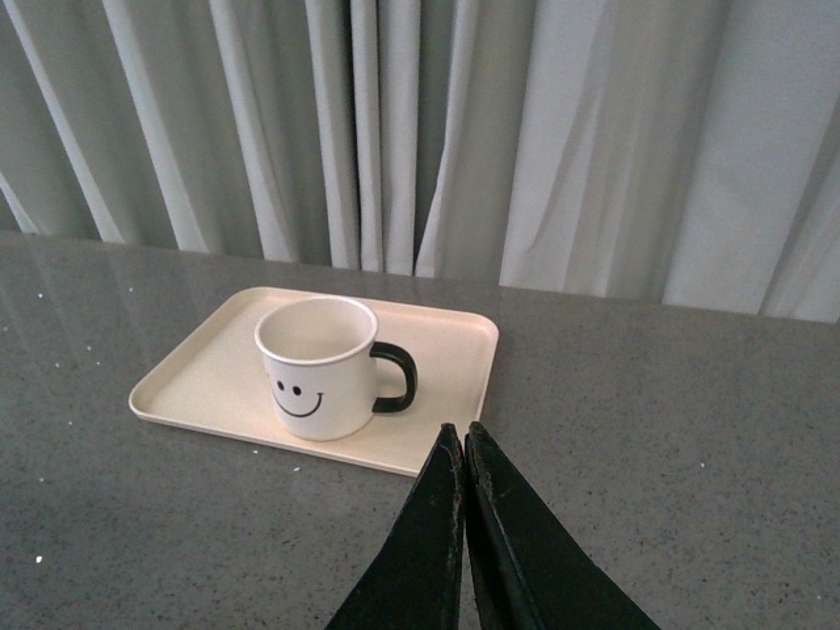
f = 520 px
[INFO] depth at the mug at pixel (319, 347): 46 centimetres
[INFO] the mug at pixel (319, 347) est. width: 10 centimetres
